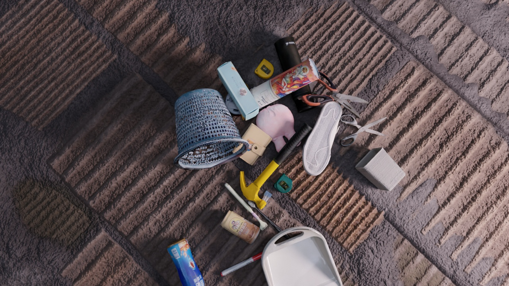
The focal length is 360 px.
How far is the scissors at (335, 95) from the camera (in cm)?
113.3
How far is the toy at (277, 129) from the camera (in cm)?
117.4
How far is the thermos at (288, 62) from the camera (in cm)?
119.6
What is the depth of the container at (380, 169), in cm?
115.2
